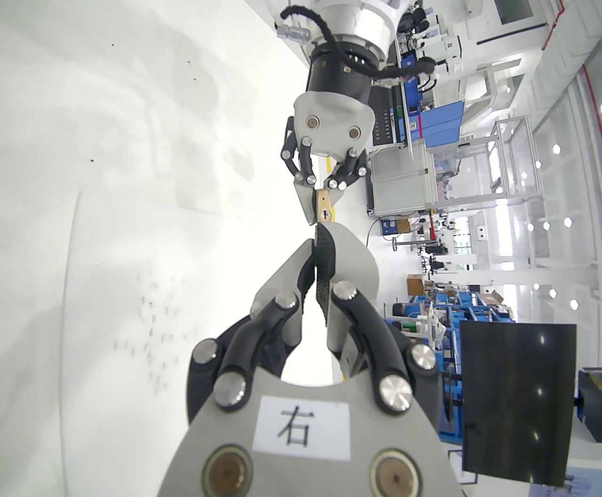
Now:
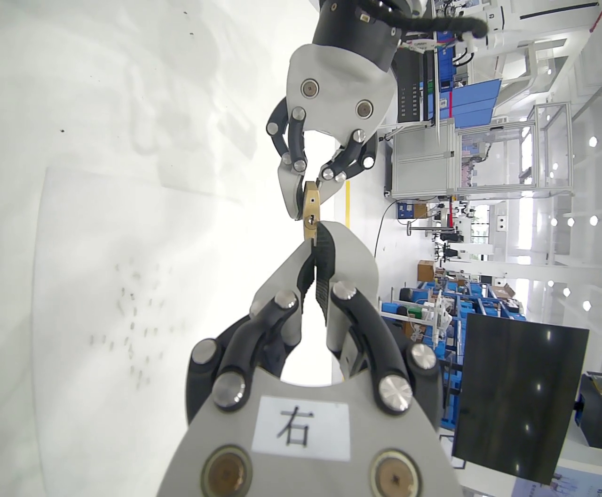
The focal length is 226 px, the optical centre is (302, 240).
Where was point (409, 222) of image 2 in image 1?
[394, 237]
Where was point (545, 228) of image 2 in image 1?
[523, 234]
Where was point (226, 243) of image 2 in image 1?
[231, 255]
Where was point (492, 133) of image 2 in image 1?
[461, 150]
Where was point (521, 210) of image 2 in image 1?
[498, 218]
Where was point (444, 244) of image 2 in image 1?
[429, 257]
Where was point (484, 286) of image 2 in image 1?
[473, 295]
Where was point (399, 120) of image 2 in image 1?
[374, 143]
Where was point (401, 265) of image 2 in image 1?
[391, 281]
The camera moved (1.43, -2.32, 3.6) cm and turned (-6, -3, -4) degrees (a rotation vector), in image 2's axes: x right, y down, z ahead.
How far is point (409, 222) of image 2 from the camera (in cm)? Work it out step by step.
Match in image 1: (394, 237)
Lens distortion: small
Corrected for the turn = (394, 237) rotated by (6, 3, 4) degrees = (409, 220)
Shift in y = 220 − 222 = -2 px, too small to triangulate
Depth by eye ≈ 460.4 cm
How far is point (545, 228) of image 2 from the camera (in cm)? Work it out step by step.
Match in image 1: (523, 234)
Lens distortion: too large to triangulate
Depth by eye ≈ 488.8 cm
